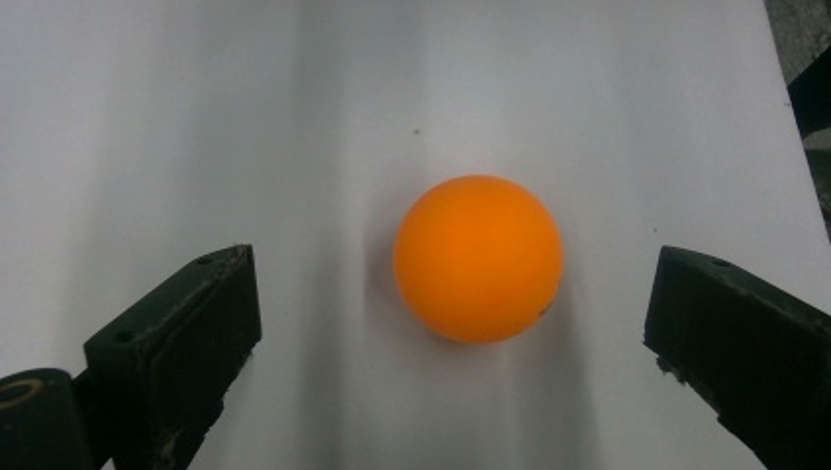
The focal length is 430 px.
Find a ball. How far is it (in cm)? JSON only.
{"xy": [481, 261], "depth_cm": 8.9}
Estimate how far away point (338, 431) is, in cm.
11.2
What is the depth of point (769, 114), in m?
0.14
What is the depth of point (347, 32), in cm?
14.0
